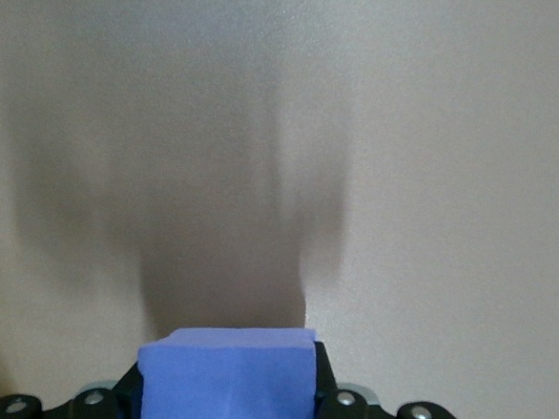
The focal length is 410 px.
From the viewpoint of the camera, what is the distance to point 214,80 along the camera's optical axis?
0.560ft

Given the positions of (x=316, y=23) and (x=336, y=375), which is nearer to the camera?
(x=316, y=23)

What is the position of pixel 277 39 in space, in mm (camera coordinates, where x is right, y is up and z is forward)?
(-1, 71, 171)

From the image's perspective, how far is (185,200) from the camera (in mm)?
176

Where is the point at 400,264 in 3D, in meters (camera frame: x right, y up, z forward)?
(0.056, -0.025, 0.189)

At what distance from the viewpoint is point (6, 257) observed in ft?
0.57

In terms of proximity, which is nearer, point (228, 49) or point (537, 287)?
point (228, 49)

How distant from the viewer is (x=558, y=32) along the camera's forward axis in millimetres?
181

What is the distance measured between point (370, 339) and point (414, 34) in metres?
0.14

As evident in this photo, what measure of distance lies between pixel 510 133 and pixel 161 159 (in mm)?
154

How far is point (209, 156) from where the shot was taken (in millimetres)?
175

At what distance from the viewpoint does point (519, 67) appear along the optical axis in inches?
7.15

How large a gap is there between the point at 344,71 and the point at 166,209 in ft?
0.32

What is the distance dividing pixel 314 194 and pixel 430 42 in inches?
3.18

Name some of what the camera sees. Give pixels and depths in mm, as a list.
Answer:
- purple block (226, 395): 118 mm

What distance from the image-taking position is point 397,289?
0.19 m

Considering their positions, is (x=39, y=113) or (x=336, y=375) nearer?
(x=39, y=113)

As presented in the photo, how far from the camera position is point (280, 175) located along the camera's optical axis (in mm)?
179
